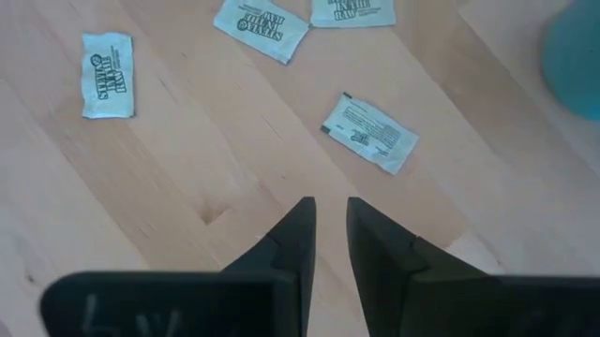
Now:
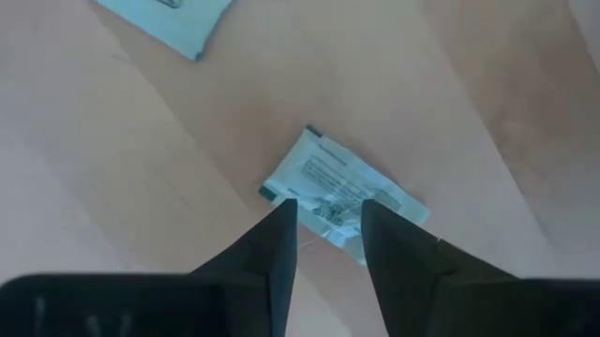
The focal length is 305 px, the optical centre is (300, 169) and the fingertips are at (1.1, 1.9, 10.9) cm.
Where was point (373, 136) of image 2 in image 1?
[380, 95]
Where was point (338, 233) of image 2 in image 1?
[367, 151]
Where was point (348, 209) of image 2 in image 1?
[370, 135]
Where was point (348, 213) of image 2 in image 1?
[371, 138]
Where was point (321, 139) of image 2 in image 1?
[351, 99]
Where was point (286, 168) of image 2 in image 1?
[334, 113]
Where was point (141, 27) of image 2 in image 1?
[261, 50]
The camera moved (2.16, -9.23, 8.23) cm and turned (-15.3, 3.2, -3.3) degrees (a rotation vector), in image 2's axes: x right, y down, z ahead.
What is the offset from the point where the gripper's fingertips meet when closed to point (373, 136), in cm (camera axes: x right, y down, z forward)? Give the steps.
In image 1: (380, 95)
Lens distortion: small
With the camera's turn undone = (380, 95) rotated by (15.3, -3.2, 3.3) degrees = (376, 7)
Shift in y = 7 − 136 = -129 px
Pixels from centre = 7 − 169 = -162 px
Depth = (focal length × move down − pixels from centre × move ahead) / shift = (305 × (-9.23) − (-162) × 8.23) / (-129) = (-2815.15 − (-1333.26)) / (-129) = -1481.89 / (-129) = 11.5 cm
Right of the camera = (x − centre x) × depth / focal length = (373 − 300) × 11.5 / 305 = 2.8 cm
Down from the camera = (y − centre y) × depth / focal length = (136 − 169) × 11.5 / 305 = -1.2 cm
From the fingertips = (right, down, depth) − fingertips = (2.8, -1.2, 11.5) − (1.1, 1.9, 10.9) = (1.7, -3.1, 0.6) cm
Would the fingertips close on that exact spot? no
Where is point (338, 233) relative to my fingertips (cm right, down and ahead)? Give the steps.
In image 1: (367, 151)
Lens distortion: small
With the camera's turn undone = (367, 151) rotated by (15.3, -3.2, 3.3) degrees = (356, 70)
Shift in y = 70 − 233 = -163 px
Pixels from centre = 70 − 169 = -99 px
Depth = (focal length × move down − pixels from centre × move ahead) / shift = (305 × (-9.23) − (-99) × 8.23) / (-163) = (-2815.15 − (-814.77)) / (-163) = -2000.38 / (-163) = 12.3 cm
Right of the camera = (x − centre x) × depth / focal length = (338 − 300) × 12.3 / 305 = 1.5 cm
Down from the camera = (y − centre y) × depth / focal length = (233 − 169) × 12.3 / 305 = 2.6 cm
From the fingertips = (right, down, depth) − fingertips = (1.5, 2.6, 12.3) − (1.1, 1.9, 10.9) = (0.4, 0.7, 1.4) cm
Would the fingertips close on that exact spot? maybe
